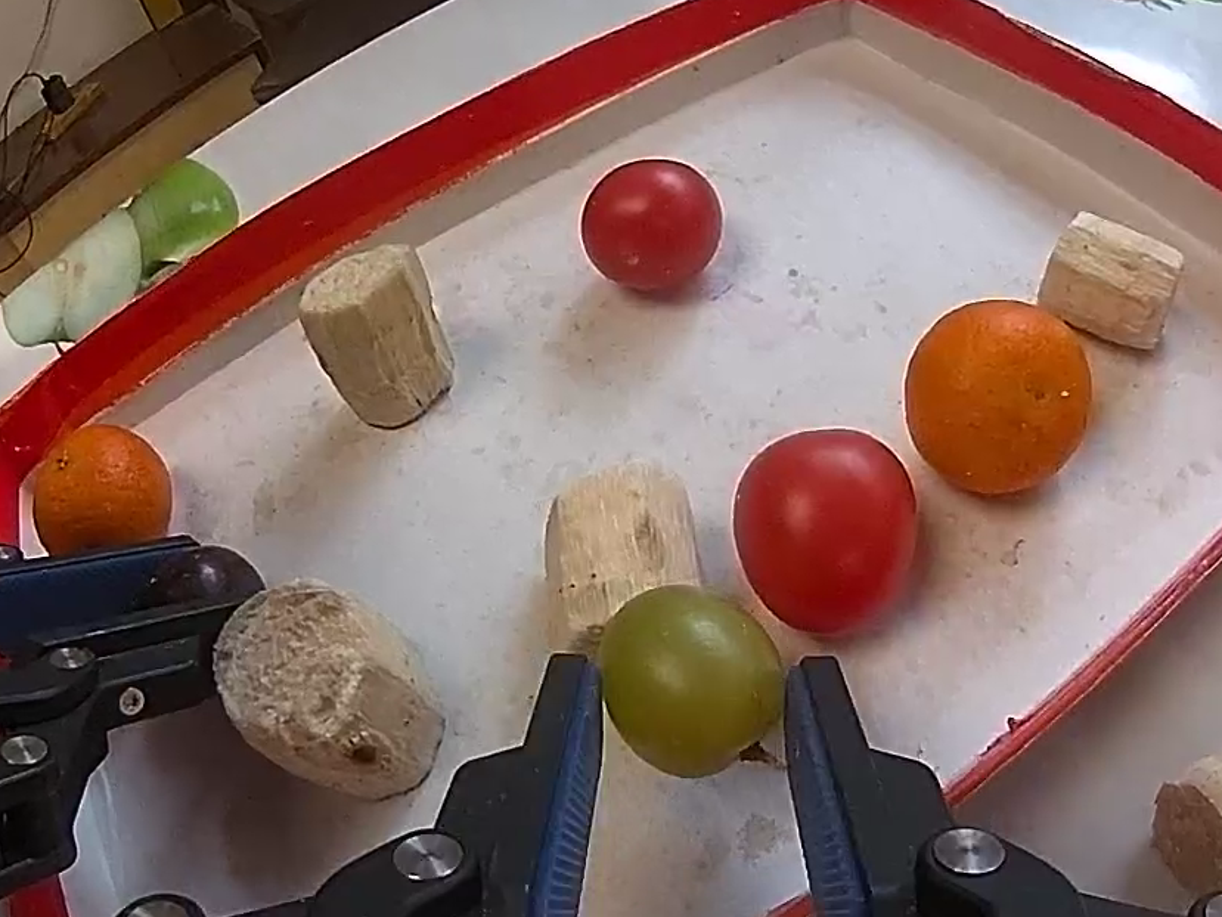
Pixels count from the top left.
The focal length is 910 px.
the green fruit seen at 694,681 est. width (millimeters) = 27
the green fruit seen at 694,681 observed depth (millimeters) = 119
the red-rimmed white tray seen at 898,148 to the tomato seen at 824,514 straight line (millimeters) = 136
greater camera distance (the red-rimmed white tray seen at 898,148, the tomato seen at 824,514) = red-rimmed white tray
